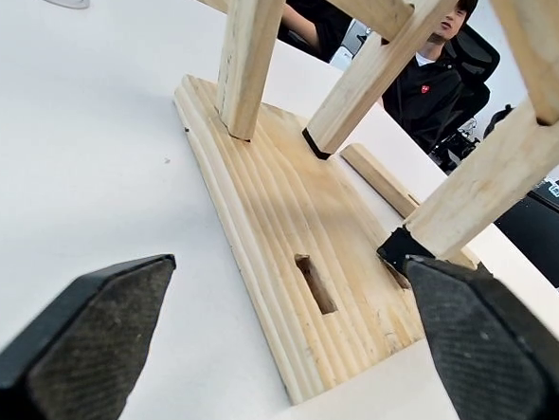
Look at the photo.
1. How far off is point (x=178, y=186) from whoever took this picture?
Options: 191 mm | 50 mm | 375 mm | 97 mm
191 mm
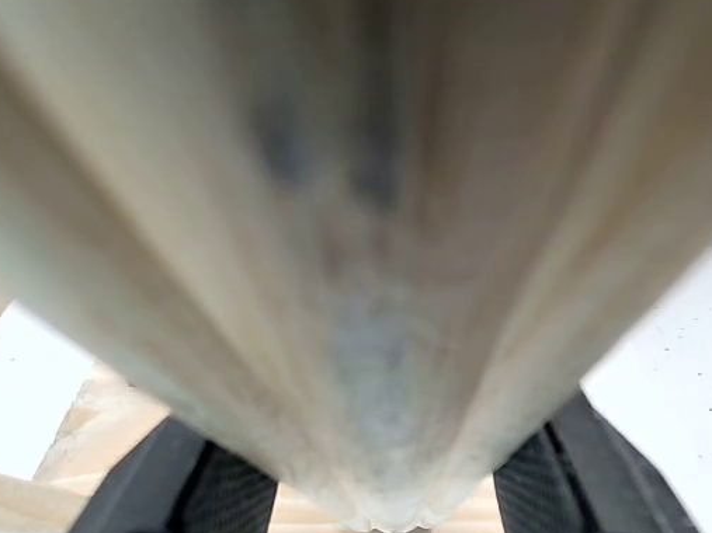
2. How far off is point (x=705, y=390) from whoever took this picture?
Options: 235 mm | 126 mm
235 mm
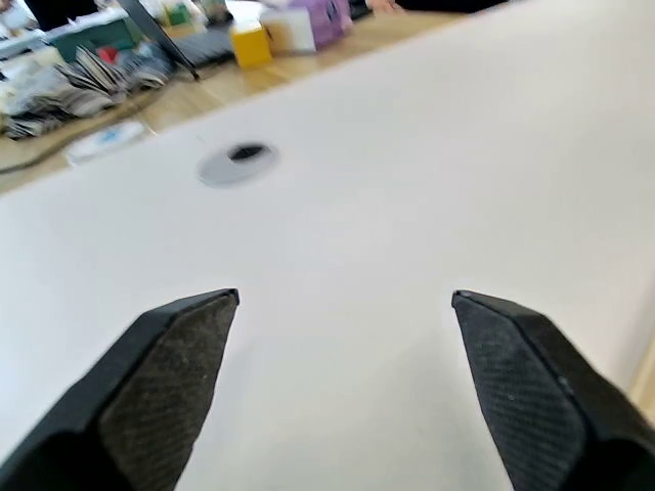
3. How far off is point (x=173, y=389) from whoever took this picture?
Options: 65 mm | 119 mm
65 mm
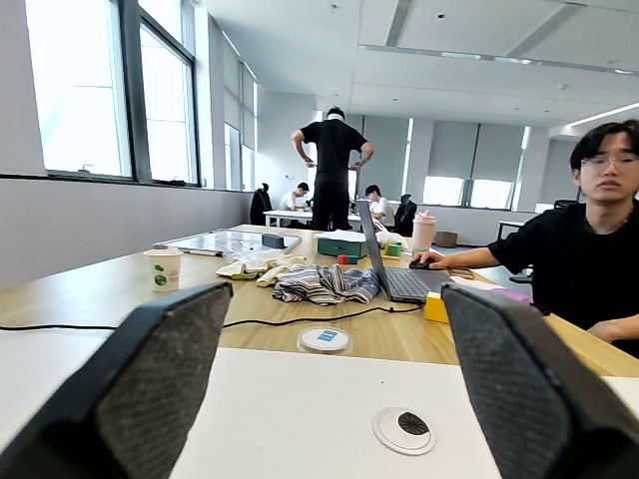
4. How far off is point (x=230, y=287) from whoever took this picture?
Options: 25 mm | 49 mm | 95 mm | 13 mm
95 mm
